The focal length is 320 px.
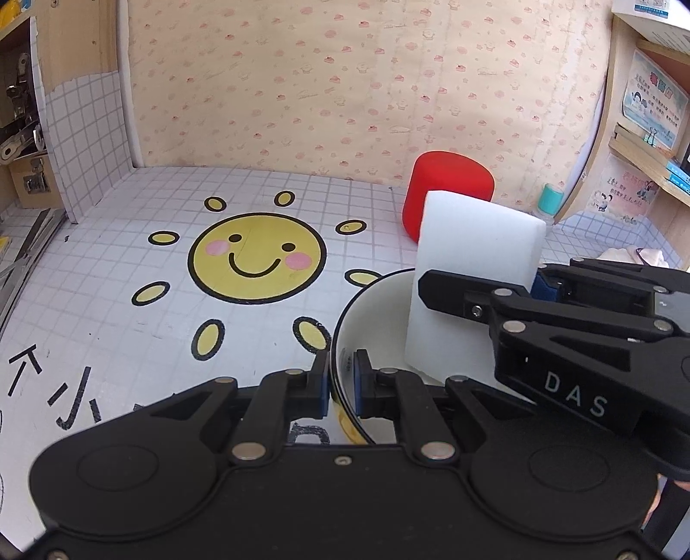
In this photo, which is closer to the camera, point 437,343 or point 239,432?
point 239,432

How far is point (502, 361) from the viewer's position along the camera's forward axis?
3.33 inches

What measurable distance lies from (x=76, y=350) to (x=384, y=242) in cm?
28.1

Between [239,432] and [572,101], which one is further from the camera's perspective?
[572,101]

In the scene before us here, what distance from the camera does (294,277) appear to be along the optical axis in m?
0.253

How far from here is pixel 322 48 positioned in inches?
10.57

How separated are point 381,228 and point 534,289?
20.4 cm

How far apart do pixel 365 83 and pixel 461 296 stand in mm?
277

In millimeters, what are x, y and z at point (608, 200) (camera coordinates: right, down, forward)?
(381, -117, 331)

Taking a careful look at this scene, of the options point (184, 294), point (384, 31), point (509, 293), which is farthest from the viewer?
point (384, 31)

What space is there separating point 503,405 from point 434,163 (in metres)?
0.235

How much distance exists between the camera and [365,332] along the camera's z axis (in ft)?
0.510

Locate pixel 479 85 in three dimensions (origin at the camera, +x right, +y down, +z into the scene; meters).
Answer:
(0.150, -0.216, 0.280)

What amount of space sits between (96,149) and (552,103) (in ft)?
1.792

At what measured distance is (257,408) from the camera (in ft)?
0.250

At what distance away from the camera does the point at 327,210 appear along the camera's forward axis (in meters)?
0.328

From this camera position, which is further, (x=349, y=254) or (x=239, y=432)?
(x=349, y=254)

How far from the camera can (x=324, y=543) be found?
37mm

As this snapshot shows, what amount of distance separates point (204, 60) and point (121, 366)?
323mm

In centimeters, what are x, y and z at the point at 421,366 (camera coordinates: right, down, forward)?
(4.3, 4.5, 16.5)

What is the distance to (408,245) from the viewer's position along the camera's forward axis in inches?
11.85

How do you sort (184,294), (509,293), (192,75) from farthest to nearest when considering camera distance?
(192,75) → (184,294) → (509,293)

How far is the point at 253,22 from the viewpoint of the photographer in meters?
0.243
